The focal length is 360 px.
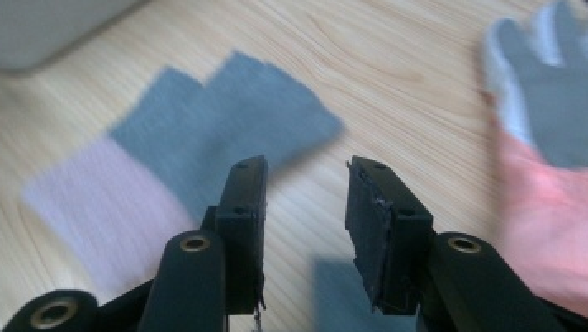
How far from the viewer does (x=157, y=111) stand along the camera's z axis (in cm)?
21.2

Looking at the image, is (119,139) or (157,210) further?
(119,139)

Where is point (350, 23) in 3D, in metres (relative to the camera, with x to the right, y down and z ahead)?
(0.042, -0.105, 0.268)

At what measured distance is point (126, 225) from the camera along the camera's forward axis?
0.164 meters

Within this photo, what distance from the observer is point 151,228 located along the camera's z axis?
0.165 metres

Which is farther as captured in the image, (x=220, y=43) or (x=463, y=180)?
(x=220, y=43)

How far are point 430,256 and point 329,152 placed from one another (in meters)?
0.140

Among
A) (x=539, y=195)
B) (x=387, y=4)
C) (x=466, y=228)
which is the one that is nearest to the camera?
(x=539, y=195)

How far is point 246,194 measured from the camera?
3.26 inches

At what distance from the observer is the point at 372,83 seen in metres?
0.238

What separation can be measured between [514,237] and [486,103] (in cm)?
10.1

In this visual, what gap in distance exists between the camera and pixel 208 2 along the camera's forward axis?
0.280 meters

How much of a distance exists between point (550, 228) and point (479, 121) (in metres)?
0.091

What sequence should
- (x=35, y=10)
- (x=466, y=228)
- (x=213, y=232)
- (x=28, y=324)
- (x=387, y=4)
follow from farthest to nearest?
(x=387, y=4) → (x=35, y=10) → (x=466, y=228) → (x=213, y=232) → (x=28, y=324)

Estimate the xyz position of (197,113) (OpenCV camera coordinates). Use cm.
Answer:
(-5.8, -3.2, 21.2)

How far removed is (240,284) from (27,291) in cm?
15.3

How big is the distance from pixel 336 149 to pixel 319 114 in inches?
0.88

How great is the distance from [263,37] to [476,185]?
0.170 metres

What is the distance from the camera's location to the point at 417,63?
0.814 feet

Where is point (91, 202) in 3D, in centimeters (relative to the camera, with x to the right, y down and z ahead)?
(-10.0, 1.8, 17.0)

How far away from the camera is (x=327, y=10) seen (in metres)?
0.276

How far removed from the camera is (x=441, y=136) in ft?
0.713

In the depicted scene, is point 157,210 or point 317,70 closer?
point 157,210
